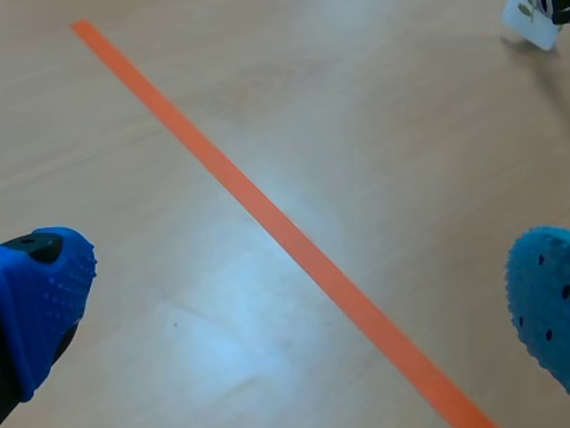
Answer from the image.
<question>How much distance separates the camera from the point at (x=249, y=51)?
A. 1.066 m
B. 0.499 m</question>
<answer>B.</answer>
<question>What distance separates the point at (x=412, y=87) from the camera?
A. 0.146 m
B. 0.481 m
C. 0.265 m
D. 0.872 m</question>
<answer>B.</answer>
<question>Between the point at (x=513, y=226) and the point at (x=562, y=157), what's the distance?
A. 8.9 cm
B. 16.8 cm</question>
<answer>A.</answer>
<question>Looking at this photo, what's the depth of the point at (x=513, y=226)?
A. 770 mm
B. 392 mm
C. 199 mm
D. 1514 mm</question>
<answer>B.</answer>
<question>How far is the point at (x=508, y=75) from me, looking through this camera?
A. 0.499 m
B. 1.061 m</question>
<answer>A.</answer>
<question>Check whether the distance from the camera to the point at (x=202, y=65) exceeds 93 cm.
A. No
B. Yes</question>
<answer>A.</answer>
